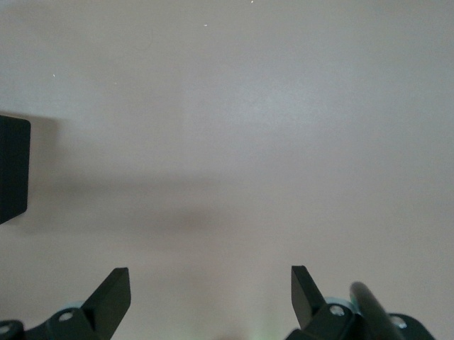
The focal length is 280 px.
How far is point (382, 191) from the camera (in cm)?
64.9
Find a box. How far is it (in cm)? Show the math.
Position in the image: (13, 166)
Edge pixels: (15, 117), (15, 217)
Size in pixels = 217 - 117 = 100 px
Actual size ≈ 22.3 cm
Distance = focal length * actual size / size in pixels = 280 * 22.3 / 100 = 62.4 cm
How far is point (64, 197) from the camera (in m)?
0.66
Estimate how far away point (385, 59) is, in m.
0.61
